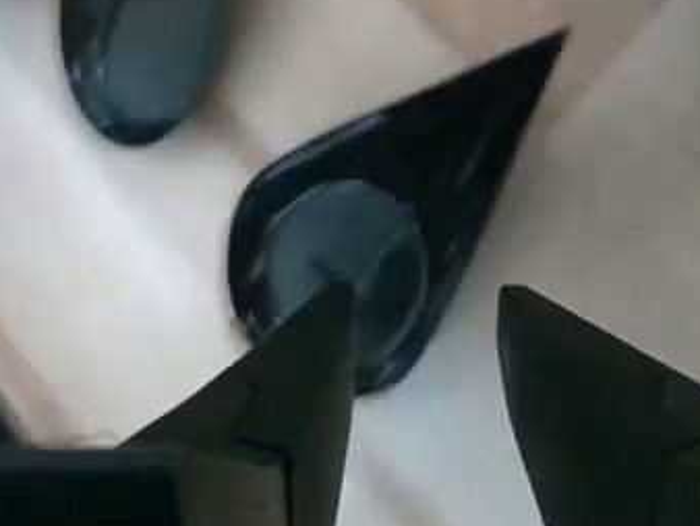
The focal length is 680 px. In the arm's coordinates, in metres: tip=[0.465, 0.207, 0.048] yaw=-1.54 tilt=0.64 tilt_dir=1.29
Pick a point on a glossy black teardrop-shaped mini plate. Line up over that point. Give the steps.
Glossy black teardrop-shaped mini plate: at (365, 212)
Where the gripper would land: (462, 298)
Gap right in the picture ≈ -0.017 m
Gap up in the picture ≈ 0.015 m
Picture right, in the arm's axes = (cos(yaw), sin(yaw)) = (cos(-1.54), sin(-1.54)) = (0.031, -1.000)
Picture up, in the arm's axes = (-sin(yaw), cos(yaw)) = (1.000, 0.031)
Move = gap right · picture right + gap up · picture up = -0.017 · (0.031, -1.000) + 0.015 · (1.000, 0.031) = (0.014, 0.017) m
New position = tip + move = (0.465, 0.207) + (0.014, 0.017) = (0.479, 0.224) m
Distance to move = √(0.014² + 0.017²) = 0.022 m
Lined up before moving (within 0.02 m)? 0.022 ≥ 0.02, so no
